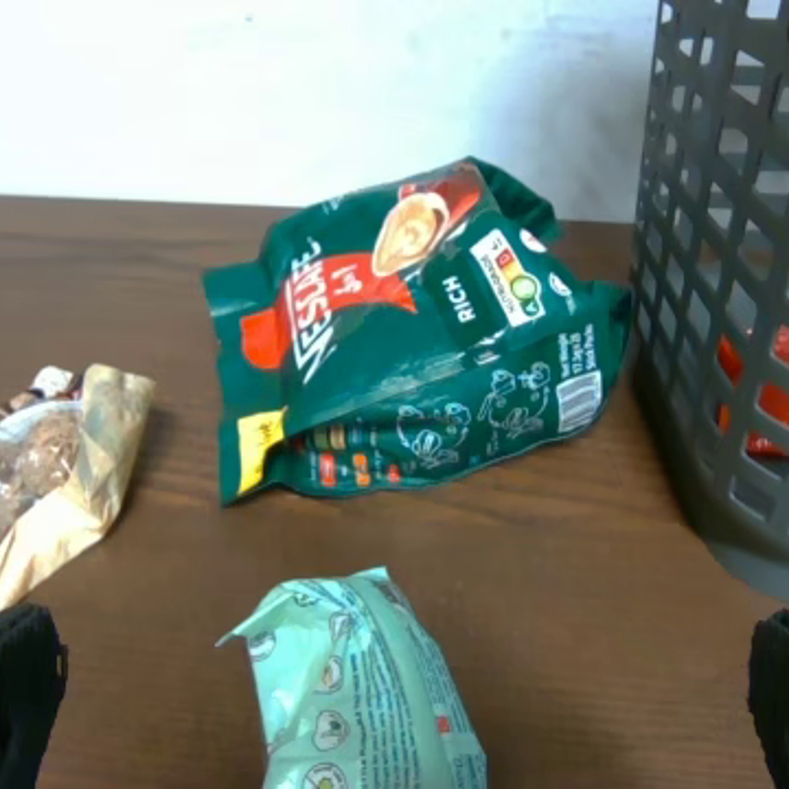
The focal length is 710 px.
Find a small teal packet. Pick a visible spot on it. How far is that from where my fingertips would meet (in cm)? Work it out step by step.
Where the fingertips would meet: pixel (396, 647), depth ≈ 9.5 cm
Small teal packet: pixel (367, 726), depth ≈ 20.1 cm
Ahead = object depth − fingertip depth = 20.1 − 9.5 = 10.6 cm
Right of the fingertips ≈ -0.9 cm
Down from the fingertips ≈ 6.0 cm
Total distance = √(ahead² + right² + down²) = √(10.6² + (-0.9)² + 6.0²) = 12.2 cm
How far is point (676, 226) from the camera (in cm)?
31.7
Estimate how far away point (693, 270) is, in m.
0.293
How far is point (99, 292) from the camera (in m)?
0.487
